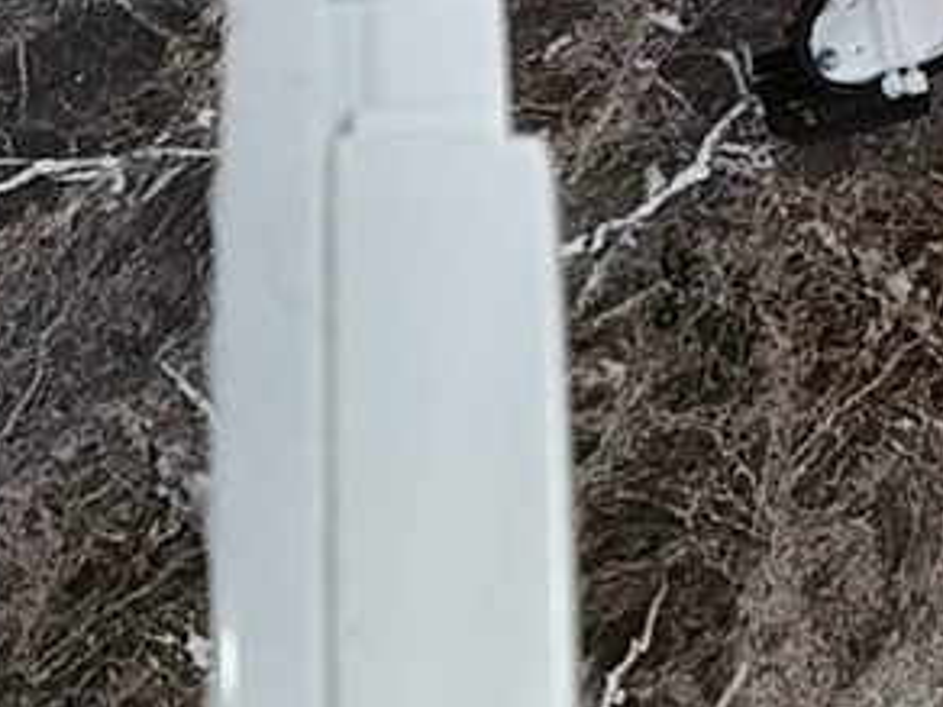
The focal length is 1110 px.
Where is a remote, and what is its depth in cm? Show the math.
Location: (382, 379)
Opposite edges: (210, 335), (562, 328)
Size in the image = √((562 − 210)² + (335 − 328)²) = 352 px
True size ≈ 1.5 cm
Distance from the camera = focal length × true size / size in the image = 1110 × 1.5 / 352 = 4.7 cm
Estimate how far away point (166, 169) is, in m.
0.406
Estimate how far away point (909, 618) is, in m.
0.311
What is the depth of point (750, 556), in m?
0.325
